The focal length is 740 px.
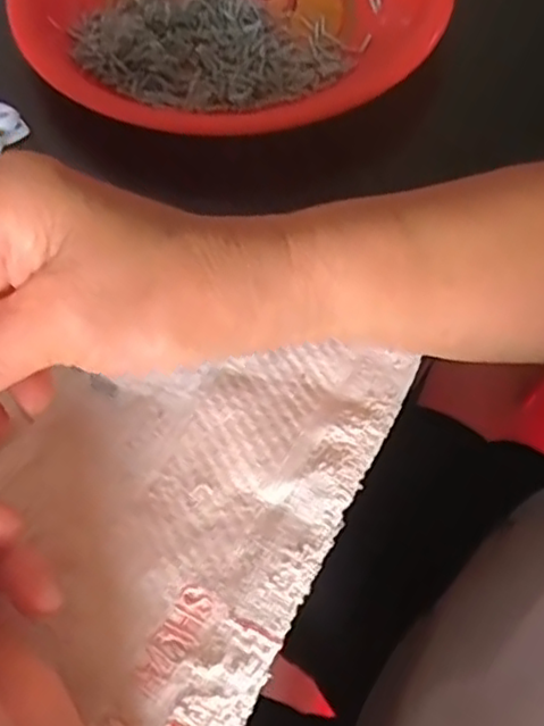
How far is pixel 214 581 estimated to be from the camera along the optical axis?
257 mm

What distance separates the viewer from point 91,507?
276mm

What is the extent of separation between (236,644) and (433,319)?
13.1cm

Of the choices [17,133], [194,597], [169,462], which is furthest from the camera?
[17,133]

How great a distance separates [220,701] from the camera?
238 mm

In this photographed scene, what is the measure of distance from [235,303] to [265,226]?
2.9 cm

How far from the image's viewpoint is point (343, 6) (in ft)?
1.343

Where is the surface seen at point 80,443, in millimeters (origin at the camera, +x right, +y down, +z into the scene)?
(-75, 31, 289)

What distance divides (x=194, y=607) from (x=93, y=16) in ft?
1.042

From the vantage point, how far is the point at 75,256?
19.7 cm

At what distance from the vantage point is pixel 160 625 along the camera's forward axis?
0.827 feet

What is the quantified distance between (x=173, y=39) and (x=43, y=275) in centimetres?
23.7

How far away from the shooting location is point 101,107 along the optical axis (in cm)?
35.1

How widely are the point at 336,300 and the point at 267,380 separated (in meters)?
0.064

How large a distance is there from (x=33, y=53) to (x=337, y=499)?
0.874 ft

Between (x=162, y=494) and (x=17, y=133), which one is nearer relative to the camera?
(x=162, y=494)

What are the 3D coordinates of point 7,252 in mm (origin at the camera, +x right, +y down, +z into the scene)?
(-71, -30, 201)

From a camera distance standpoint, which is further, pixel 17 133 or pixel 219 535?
pixel 17 133

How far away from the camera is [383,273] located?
9.62 inches

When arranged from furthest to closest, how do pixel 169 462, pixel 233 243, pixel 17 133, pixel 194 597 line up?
pixel 17 133
pixel 169 462
pixel 194 597
pixel 233 243

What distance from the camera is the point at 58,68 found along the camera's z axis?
1.211 feet

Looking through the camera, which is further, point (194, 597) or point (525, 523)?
point (525, 523)

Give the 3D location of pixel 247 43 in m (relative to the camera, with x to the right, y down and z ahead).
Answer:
(-0.013, -0.163, 0.380)
